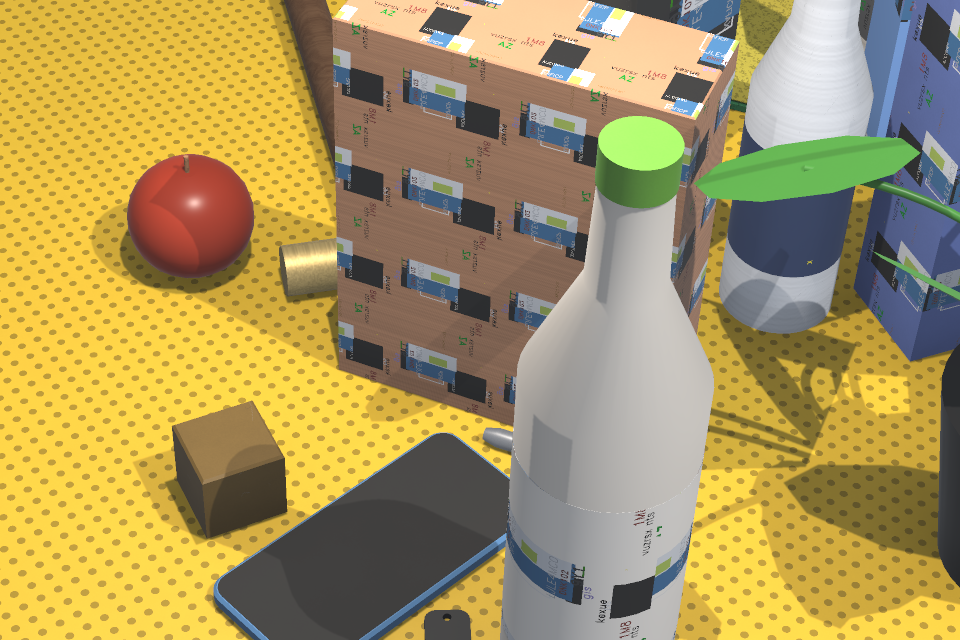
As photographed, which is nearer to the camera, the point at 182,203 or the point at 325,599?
the point at 325,599

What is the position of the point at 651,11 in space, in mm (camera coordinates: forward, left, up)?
(1069, -88, 158)

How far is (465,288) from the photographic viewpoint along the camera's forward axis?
38.89 inches

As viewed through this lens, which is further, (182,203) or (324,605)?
(182,203)

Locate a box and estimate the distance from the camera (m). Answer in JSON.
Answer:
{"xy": [497, 174], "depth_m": 0.933}

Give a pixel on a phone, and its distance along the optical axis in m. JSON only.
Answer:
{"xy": [374, 549], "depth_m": 0.967}

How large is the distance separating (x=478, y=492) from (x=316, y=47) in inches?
13.48

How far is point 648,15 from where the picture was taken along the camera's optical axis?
1069 mm

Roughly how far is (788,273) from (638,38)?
204 millimetres

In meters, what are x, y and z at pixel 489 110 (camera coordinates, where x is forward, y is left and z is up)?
(0.910, -0.004, 0.091)

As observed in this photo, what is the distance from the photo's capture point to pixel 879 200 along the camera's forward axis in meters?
1.069

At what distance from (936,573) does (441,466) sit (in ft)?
0.784

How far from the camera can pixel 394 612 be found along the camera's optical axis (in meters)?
0.941

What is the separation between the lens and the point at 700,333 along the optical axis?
1.091m

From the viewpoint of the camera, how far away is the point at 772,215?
104.1 cm

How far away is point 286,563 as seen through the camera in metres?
0.960

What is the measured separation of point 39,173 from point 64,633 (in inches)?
12.81

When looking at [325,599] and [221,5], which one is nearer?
[325,599]

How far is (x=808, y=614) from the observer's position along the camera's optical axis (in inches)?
37.74
